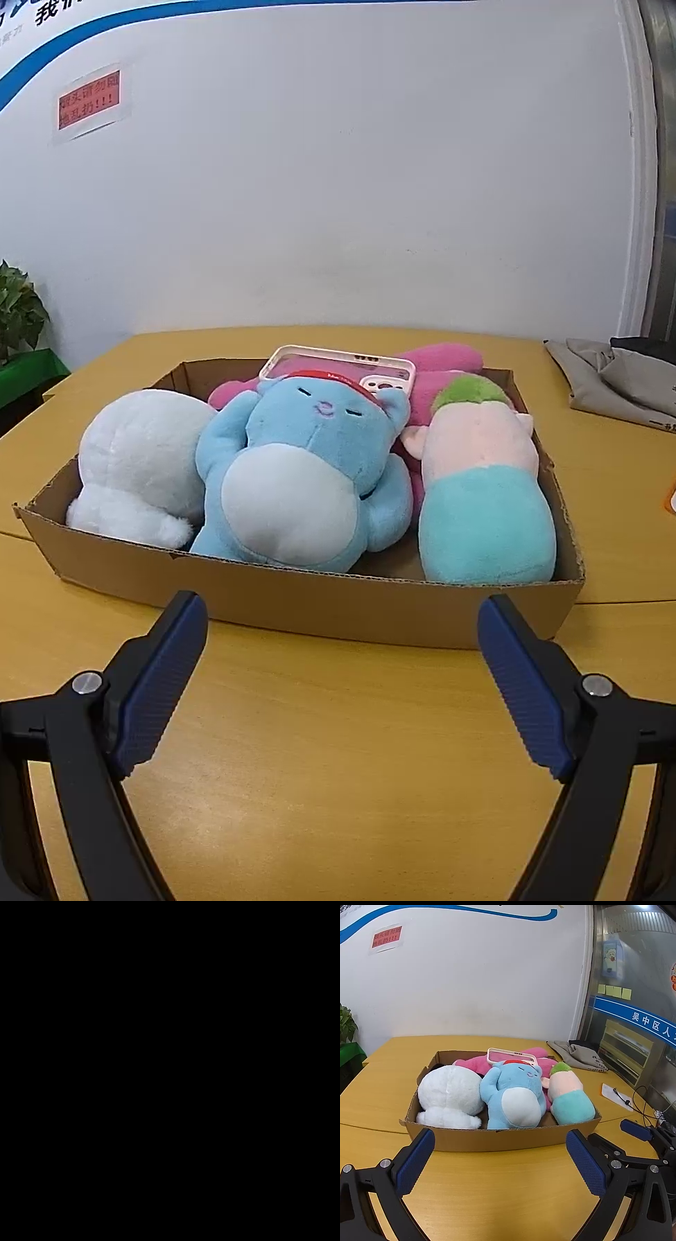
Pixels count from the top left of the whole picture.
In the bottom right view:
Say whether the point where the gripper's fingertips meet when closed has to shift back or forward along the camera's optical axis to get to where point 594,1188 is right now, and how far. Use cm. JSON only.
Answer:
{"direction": "back", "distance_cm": 6.8}

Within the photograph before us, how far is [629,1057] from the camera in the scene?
0.766 meters

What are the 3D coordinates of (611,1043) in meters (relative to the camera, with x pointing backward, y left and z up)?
(-0.909, -0.711, 0.213)

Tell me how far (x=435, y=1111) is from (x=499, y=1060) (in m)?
0.242

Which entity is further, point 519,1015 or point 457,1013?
point 519,1015

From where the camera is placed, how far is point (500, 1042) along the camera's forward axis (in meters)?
0.964

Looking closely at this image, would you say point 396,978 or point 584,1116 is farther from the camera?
point 396,978

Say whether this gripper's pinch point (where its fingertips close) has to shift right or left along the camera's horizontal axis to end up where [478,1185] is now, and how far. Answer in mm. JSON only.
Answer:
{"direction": "left", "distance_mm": 47}

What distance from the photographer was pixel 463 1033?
991 millimetres

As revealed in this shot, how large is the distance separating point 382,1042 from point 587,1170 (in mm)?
1260

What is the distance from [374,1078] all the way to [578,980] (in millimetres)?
1354

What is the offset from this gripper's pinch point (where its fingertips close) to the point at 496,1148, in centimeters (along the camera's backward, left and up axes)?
(-17.9, 1.7, -11.5)

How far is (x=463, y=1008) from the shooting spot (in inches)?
35.82

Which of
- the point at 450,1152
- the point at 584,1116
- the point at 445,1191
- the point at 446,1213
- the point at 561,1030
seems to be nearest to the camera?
the point at 446,1213

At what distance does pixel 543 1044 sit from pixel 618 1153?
99.2 centimetres

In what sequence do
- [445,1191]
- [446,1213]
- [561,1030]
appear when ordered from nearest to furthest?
[446,1213], [445,1191], [561,1030]

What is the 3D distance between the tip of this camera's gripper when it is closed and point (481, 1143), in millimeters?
190

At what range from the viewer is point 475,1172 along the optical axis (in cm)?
26.5

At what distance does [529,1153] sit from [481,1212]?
0.562 ft

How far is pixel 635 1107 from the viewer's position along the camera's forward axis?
54.8 centimetres

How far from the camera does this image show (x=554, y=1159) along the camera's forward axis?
1.029 ft

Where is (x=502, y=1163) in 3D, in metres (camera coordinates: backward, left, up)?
(-0.293, 0.010, -0.189)

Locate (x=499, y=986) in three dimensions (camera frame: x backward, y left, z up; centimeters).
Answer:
(-88.8, 4.7, 53.9)

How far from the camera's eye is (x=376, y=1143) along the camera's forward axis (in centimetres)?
25.2

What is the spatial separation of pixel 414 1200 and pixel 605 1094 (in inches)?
29.07

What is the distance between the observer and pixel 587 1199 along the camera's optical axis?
21.9 cm

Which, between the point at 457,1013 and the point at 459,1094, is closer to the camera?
the point at 459,1094
